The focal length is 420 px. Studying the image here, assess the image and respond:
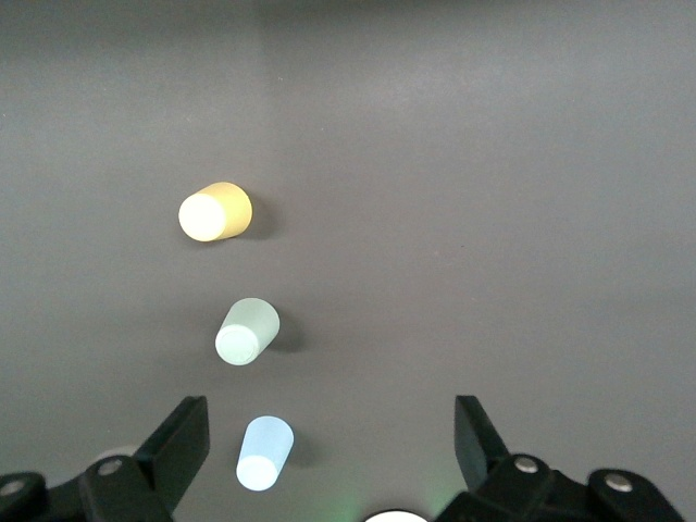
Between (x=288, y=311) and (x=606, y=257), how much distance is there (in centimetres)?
45.4

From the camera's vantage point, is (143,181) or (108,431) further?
(108,431)

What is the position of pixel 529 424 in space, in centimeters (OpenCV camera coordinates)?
(27.6, 25.1, 64.8)

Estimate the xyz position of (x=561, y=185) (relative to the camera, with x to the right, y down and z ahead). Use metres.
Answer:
(0.282, -0.103, 0.560)

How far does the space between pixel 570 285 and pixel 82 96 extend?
0.71m

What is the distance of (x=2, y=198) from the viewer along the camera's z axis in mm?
580

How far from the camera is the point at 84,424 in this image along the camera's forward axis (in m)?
0.66

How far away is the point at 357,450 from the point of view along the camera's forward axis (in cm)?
66.5

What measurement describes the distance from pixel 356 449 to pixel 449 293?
0.29m

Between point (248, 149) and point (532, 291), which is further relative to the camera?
point (532, 291)

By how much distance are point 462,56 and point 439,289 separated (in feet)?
1.01

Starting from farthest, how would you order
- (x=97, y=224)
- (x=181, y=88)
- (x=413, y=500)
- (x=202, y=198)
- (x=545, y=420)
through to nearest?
(x=413, y=500) > (x=545, y=420) > (x=97, y=224) > (x=181, y=88) > (x=202, y=198)

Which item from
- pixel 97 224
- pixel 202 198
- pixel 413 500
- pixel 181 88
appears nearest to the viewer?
pixel 202 198

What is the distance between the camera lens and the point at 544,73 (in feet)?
1.73

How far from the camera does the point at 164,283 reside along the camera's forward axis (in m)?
0.60

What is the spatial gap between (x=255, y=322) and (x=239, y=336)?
3.4 cm

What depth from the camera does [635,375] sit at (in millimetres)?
625

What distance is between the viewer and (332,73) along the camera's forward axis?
1.746 ft

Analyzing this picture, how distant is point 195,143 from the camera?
1.825ft

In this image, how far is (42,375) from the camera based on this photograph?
644 mm

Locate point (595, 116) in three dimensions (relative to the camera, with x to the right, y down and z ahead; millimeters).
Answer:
(315, -188, 538)

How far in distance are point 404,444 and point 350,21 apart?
0.61m
